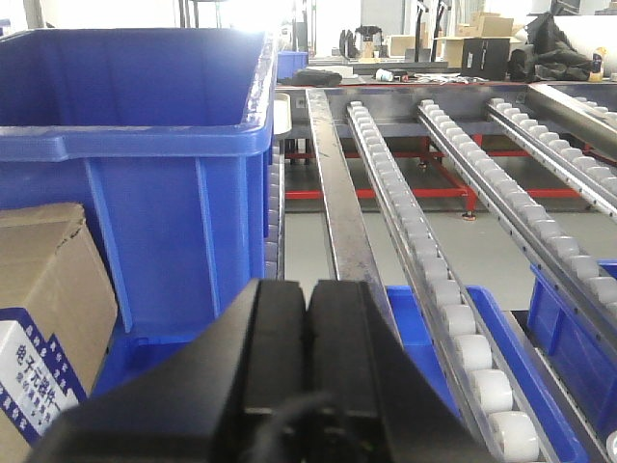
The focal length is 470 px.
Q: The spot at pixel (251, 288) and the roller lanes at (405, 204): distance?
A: Somewhere around 52.1 centimetres.
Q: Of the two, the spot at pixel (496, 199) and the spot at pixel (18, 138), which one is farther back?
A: The spot at pixel (496, 199) is further away.
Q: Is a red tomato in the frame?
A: No
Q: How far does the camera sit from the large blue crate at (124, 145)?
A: The large blue crate at (124, 145) sits about 28.4 centimetres away.
